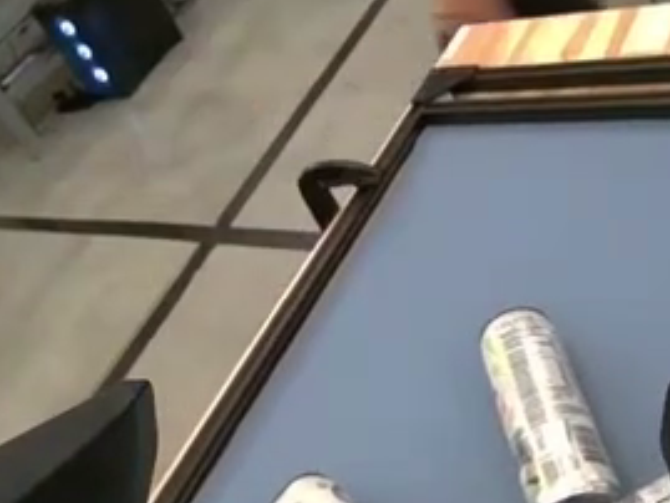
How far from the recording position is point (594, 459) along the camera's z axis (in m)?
0.482

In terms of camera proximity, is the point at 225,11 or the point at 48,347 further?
the point at 225,11

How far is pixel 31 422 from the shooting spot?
2.050 m

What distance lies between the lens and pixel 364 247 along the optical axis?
0.802 metres

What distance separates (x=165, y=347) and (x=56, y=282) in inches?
26.67

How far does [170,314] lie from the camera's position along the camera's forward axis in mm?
2114

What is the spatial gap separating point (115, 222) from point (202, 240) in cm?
46.7

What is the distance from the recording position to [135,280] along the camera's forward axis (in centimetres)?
231.4

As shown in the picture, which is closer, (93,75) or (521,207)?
(521,207)

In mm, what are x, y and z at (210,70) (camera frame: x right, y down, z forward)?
(-482, -697, 3140)

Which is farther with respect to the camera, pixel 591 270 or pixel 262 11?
pixel 262 11

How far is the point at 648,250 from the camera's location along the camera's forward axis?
637mm

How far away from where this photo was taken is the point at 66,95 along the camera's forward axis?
11.720 ft

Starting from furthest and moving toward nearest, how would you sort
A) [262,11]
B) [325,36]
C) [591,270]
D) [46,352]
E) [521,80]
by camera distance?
[262,11]
[325,36]
[46,352]
[521,80]
[591,270]

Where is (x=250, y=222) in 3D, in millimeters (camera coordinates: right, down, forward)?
(-235, -78, 2244)

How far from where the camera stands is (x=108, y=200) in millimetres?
2740

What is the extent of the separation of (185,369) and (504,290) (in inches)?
53.73

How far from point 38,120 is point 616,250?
10.998ft

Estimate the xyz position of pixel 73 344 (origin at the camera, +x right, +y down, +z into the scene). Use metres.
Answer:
(-0.721, 0.258, 2.215)

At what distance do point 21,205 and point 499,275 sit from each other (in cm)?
272.7

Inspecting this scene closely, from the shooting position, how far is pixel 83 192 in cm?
288.3

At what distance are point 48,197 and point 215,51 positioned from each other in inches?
34.69

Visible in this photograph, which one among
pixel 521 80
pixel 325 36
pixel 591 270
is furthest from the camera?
pixel 325 36
